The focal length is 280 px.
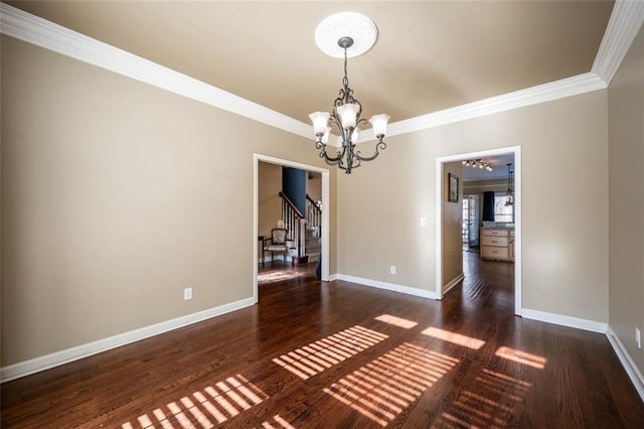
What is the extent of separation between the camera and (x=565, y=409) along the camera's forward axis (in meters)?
1.77

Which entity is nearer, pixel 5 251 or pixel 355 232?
pixel 5 251

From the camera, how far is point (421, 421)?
168 centimetres

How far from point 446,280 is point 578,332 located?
168 centimetres

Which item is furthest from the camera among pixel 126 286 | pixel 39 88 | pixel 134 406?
pixel 126 286

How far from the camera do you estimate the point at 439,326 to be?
3090 millimetres

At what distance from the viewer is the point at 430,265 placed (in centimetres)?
415

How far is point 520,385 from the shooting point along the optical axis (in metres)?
2.03

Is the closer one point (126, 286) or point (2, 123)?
point (2, 123)

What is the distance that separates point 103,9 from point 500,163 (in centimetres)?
882

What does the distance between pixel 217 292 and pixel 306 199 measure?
4.88 m

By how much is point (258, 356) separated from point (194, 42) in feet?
9.15

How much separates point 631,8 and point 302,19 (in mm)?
2263

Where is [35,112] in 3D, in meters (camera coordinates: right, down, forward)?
(-2.25, -0.80, 2.19)

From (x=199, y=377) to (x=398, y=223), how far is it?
3375mm

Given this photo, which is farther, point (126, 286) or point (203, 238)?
point (203, 238)

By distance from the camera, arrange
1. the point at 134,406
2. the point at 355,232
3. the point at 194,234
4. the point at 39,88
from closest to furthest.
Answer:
the point at 134,406
the point at 39,88
the point at 194,234
the point at 355,232

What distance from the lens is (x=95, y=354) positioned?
2.45 metres

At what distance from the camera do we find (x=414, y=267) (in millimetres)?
4312

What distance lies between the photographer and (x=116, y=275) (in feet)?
8.51

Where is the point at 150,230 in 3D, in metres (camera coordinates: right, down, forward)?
(-1.73, 0.16, 2.82)

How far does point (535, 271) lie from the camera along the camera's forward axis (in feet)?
10.7

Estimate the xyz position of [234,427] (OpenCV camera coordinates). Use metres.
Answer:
(-0.51, 1.25, 1.64)
